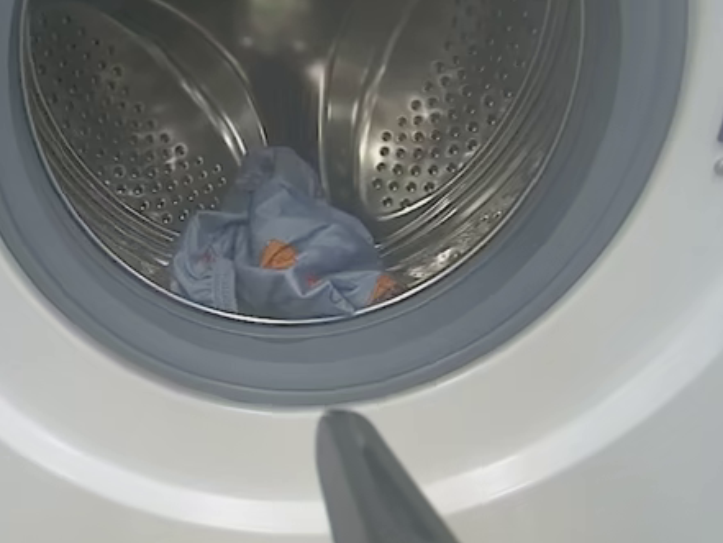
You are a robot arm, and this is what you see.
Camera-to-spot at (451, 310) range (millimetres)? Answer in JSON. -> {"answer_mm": 462}
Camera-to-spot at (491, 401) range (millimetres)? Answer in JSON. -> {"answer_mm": 478}
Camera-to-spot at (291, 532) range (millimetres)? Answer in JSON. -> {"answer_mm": 493}
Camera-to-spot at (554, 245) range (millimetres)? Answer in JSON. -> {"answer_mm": 445}
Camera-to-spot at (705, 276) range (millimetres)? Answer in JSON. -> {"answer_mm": 445}
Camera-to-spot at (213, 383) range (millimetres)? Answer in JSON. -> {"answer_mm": 466}
